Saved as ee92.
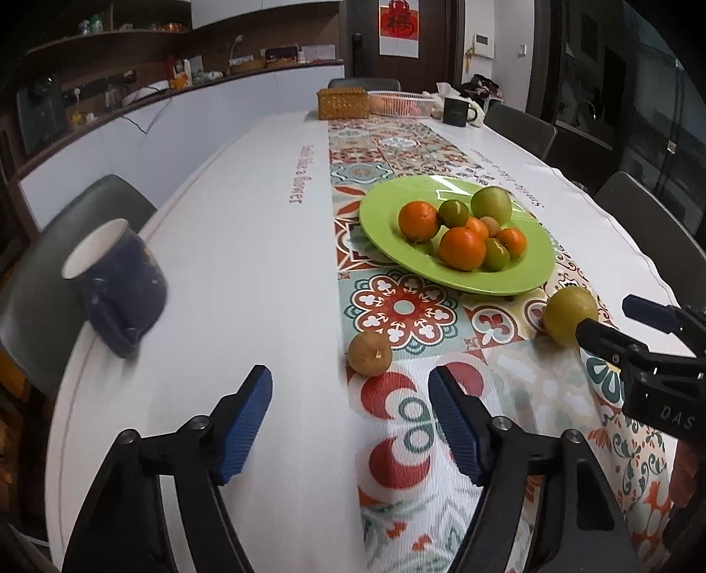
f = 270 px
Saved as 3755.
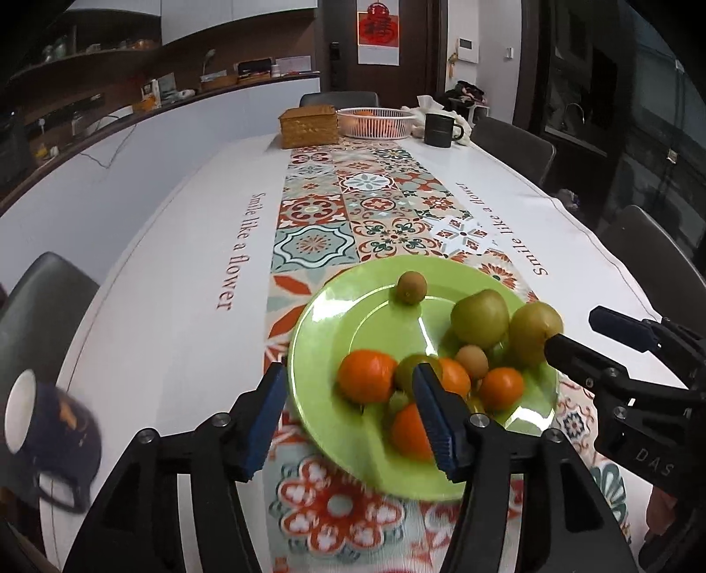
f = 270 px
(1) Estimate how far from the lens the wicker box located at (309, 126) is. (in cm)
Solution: The photo places the wicker box located at (309, 126) at a depth of 61.7 centimetres.
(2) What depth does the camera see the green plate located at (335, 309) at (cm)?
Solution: The camera sees the green plate located at (335, 309) at a depth of 22.8 centimetres.
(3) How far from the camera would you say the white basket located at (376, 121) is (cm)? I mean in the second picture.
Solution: Looking through the camera, the white basket located at (376, 121) is about 64.7 centimetres away.
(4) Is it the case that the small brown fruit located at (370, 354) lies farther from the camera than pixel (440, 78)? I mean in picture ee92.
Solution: No
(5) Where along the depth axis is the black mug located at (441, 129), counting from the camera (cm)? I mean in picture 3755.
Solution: Looking through the camera, the black mug located at (441, 129) is about 62.9 centimetres away.
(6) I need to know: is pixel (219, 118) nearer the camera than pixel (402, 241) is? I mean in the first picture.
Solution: No
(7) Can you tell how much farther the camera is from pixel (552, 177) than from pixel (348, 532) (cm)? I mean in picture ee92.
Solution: The depth gap between pixel (348, 532) and the farther pixel (552, 177) is 35.9 centimetres.
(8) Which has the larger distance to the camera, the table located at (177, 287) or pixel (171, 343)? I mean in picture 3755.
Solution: In terms of distance to the camera, between the table located at (177, 287) and pixel (171, 343) the larger belongs to the table located at (177, 287).
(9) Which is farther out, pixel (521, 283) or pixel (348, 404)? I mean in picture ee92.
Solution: Seen from the camera, of pixel (521, 283) and pixel (348, 404) the further one is pixel (521, 283).
